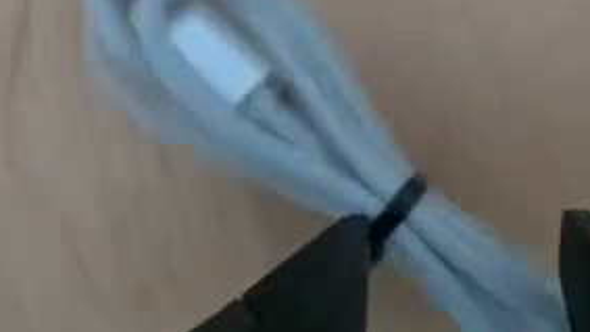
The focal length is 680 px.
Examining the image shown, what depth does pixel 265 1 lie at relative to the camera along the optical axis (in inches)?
4.95

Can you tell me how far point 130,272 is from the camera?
0.446ft

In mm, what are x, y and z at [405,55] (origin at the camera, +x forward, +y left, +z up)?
(125, -21, 21)

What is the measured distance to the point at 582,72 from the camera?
0.120 m

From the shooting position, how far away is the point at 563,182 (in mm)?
121

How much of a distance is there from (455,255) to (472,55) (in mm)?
37

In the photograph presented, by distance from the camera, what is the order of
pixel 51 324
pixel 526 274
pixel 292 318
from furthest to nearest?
pixel 51 324
pixel 526 274
pixel 292 318

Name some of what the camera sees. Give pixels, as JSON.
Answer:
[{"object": "black tie", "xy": [397, 211]}]

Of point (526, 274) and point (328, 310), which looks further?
point (526, 274)

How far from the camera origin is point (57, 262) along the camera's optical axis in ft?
0.453

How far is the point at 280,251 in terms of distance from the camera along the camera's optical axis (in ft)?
0.429

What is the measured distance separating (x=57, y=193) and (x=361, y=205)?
59 millimetres

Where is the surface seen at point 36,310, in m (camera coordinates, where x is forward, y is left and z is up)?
(0.139, 0.048, -0.027)

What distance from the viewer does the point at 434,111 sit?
125 millimetres

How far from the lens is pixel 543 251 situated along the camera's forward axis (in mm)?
122

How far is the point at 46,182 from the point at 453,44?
82 mm

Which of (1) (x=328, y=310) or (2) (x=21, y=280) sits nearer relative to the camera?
(1) (x=328, y=310)
